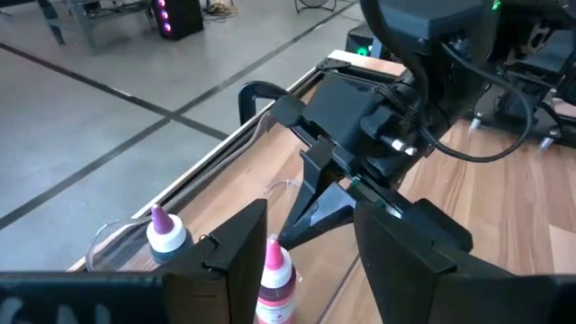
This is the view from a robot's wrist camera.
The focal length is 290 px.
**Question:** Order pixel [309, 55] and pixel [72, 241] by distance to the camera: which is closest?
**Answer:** Pixel [72, 241].

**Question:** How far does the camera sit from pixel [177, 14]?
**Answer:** 3.12 m.

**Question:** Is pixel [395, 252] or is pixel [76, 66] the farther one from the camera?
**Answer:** Pixel [76, 66].

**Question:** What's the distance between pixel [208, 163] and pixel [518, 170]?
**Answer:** 0.46 m.

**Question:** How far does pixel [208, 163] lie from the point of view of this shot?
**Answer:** 0.41 m.

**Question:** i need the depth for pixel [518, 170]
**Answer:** 0.44 m.

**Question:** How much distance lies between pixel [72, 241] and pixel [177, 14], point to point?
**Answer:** 2.70 m.

